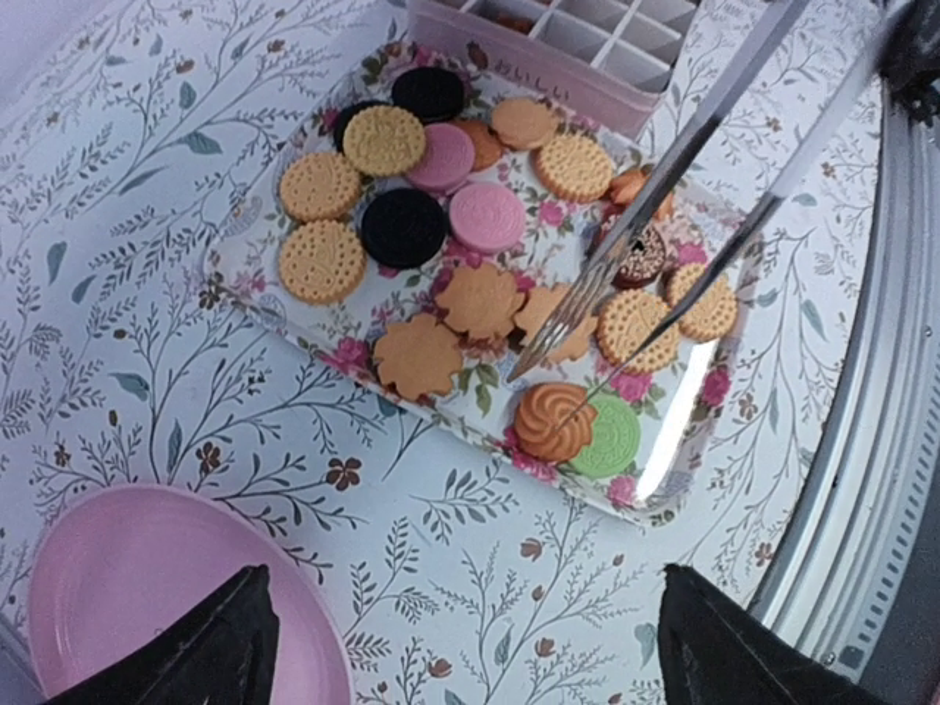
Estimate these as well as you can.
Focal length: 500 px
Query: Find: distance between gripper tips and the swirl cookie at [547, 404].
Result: roughly 155 millimetres
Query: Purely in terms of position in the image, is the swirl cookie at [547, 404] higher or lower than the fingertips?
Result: The swirl cookie at [547, 404] is higher in the image.
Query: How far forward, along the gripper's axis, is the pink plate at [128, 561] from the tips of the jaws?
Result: Around 80 millimetres forward.
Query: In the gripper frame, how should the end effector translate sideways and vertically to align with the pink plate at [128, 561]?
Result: Aligning the claw with the pink plate at [128, 561] in the gripper's frame takes 185 millimetres to the left and 111 millimetres down.
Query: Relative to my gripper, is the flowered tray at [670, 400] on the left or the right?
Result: Right, judging by the image.
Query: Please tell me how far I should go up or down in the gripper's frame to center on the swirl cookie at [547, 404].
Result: In gripper coordinates, the vertical correction needed to align with the swirl cookie at [547, 404] is 43 millimetres down.
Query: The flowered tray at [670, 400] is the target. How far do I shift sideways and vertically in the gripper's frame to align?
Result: The sideways and vertical offset from the gripper's axis to the flowered tray at [670, 400] is 115 millimetres to the right and 55 millimetres down.
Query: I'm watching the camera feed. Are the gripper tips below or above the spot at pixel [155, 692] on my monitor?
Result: In the picture, the gripper tips are above the spot at pixel [155, 692].
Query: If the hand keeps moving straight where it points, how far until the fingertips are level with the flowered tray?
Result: Close to 166 millimetres.
